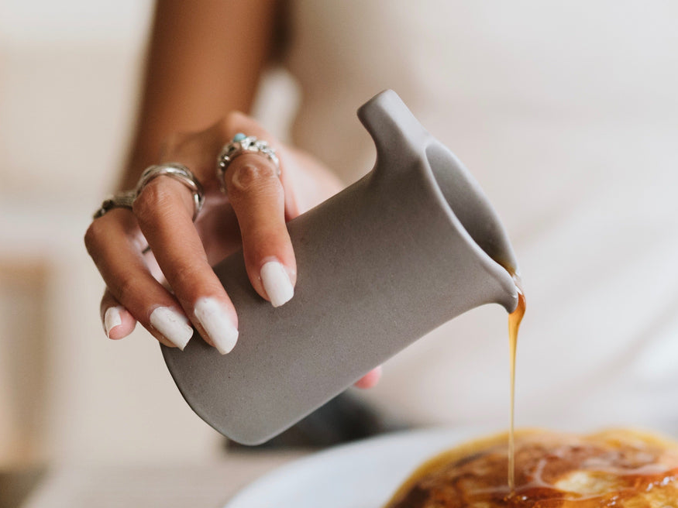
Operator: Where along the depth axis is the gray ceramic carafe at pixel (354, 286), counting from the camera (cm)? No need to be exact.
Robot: 41 cm.
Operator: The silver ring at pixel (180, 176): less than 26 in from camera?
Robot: Yes.
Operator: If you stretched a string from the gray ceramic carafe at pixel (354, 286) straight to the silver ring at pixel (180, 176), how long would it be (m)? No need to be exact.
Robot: 0.09 m.
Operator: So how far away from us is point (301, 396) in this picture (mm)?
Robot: 427 mm.
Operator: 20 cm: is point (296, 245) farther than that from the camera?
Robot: Yes.
